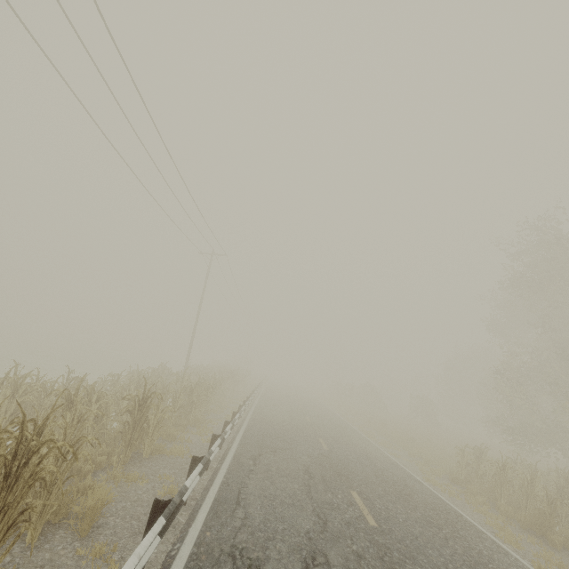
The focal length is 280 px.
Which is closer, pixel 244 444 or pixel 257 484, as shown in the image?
pixel 257 484

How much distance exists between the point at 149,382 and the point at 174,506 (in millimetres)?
10151

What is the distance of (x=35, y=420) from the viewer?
3.76m

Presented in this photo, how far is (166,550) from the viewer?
4441mm

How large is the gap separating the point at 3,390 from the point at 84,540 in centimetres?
602

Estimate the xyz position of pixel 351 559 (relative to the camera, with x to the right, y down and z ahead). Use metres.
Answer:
(1.16, 4.74, 4.90)

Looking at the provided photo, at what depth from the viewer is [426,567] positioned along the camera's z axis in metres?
5.16

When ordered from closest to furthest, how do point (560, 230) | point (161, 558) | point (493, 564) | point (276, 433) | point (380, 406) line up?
point (161, 558) < point (493, 564) < point (276, 433) < point (560, 230) < point (380, 406)

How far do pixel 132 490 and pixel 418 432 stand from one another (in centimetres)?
2594

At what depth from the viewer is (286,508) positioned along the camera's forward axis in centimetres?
623

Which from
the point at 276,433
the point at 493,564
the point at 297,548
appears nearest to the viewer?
the point at 297,548

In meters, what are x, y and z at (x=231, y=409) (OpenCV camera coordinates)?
(-3.22, 7.61, 17.33)

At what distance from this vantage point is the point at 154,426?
7.88 meters

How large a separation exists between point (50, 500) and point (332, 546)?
15.4 ft

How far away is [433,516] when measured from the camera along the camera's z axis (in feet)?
25.0

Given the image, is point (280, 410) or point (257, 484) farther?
point (280, 410)

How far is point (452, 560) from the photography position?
5.62 meters

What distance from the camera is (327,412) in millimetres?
24422

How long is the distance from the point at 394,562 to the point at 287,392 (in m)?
30.6

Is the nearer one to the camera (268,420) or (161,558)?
(161,558)
